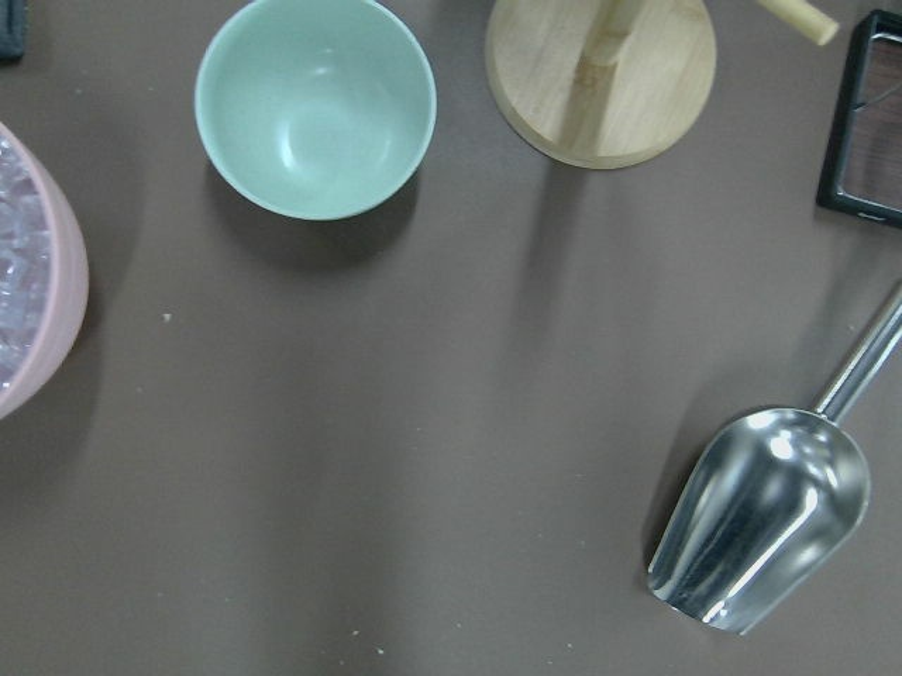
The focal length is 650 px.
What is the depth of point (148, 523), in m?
0.408
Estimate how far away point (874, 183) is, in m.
0.426
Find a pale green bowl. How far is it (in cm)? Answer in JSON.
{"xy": [314, 95], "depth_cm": 41.6}
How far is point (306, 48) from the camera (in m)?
0.402
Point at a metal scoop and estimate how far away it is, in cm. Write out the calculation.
Position in the image: (775, 496)
Edge pixels: (753, 413), (859, 520)
Span in pixels = √((859 - 753)² + (520 - 413)²) = 151 px
Actual span ≈ 8.7 cm
Depth = focal length × actual span / span in pixels = 650 × 8.7 / 151 = 37.5 cm
